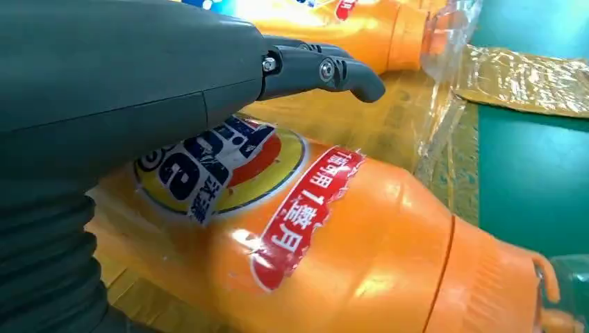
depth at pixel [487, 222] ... 5 inches
